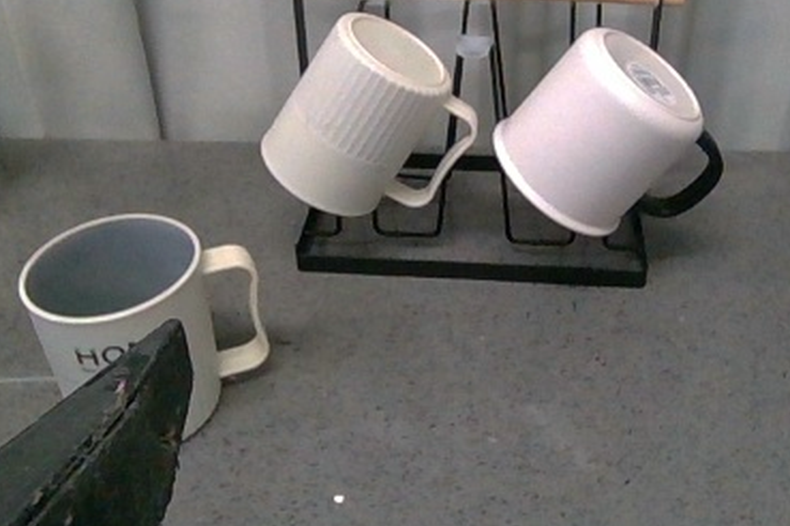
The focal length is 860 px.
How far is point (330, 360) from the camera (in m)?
0.486
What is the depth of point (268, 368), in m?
0.479
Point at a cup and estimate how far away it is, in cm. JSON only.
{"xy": [114, 279], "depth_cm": 44.5}
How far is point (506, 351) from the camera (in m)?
0.491
